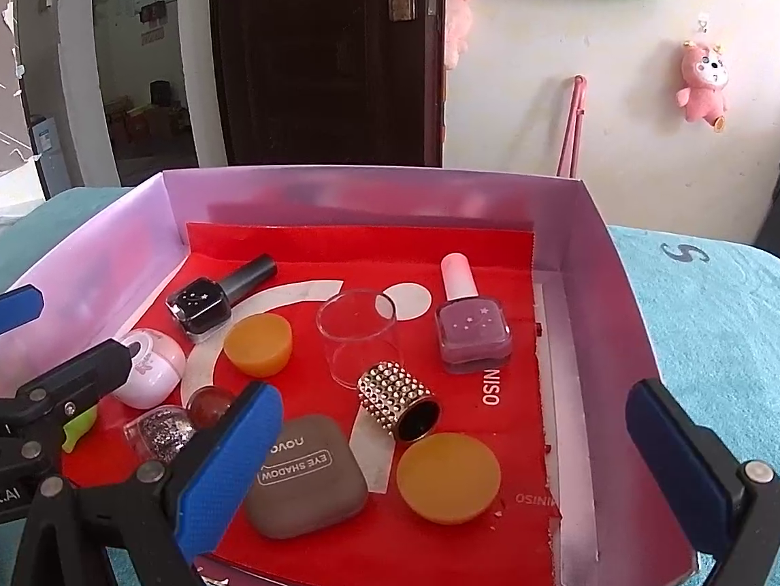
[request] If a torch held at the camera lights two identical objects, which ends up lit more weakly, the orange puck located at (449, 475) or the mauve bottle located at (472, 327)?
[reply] the mauve bottle
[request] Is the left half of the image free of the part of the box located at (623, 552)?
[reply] yes
